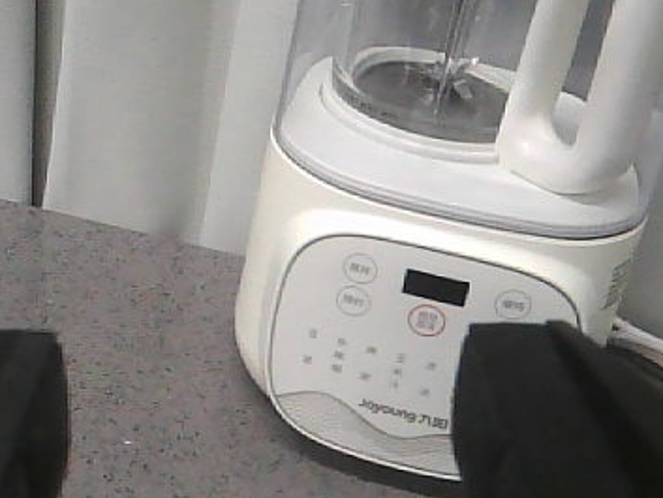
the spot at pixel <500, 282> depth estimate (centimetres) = 44
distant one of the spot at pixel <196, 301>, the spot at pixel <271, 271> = spot at pixel <196, 301>
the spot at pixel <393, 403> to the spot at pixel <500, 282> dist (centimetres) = 9
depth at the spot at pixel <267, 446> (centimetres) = 52
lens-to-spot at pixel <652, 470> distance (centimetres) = 8
